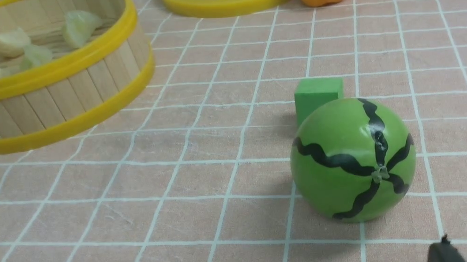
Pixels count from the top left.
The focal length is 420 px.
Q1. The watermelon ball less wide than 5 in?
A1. Yes

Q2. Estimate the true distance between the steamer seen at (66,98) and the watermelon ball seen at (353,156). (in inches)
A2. About 11.0 in

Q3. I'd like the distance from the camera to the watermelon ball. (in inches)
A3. About 9.1 in

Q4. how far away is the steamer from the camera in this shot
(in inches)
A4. About 14.8 in

